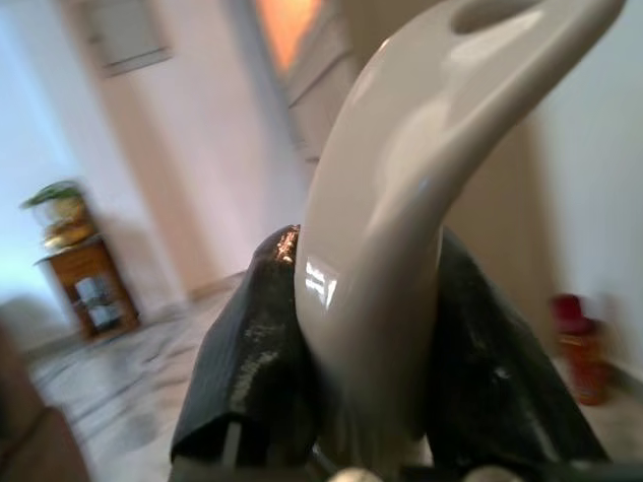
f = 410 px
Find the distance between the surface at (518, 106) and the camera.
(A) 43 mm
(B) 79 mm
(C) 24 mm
B
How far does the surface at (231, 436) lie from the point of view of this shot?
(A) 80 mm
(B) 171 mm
A
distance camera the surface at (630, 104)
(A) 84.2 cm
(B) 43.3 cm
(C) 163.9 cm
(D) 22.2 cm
A
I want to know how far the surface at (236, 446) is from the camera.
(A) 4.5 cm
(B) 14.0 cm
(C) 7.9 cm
C
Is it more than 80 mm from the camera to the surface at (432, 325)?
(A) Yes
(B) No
B
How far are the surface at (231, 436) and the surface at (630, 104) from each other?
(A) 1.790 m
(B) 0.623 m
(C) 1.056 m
C
